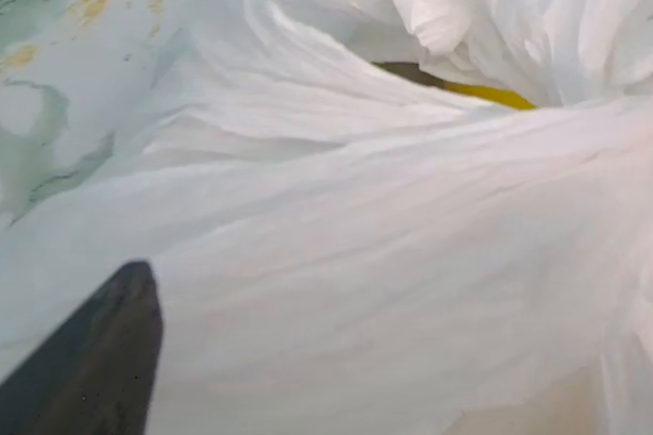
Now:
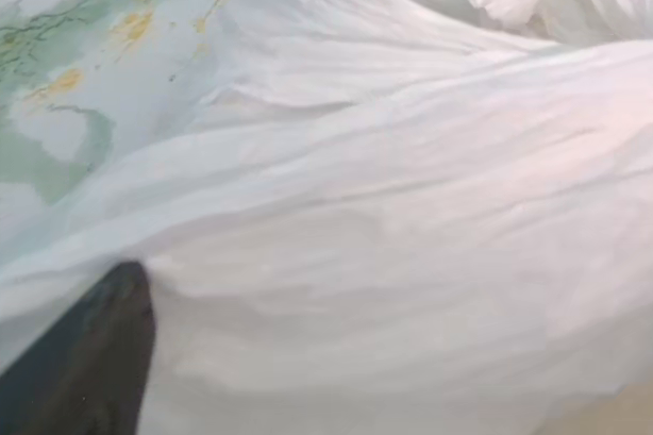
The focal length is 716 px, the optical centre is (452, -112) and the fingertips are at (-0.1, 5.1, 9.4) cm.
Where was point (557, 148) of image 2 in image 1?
[476, 206]
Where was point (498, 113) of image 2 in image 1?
[428, 177]
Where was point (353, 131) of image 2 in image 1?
[302, 187]
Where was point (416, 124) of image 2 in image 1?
[357, 185]
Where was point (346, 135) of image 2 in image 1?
[295, 192]
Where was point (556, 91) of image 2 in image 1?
[477, 158]
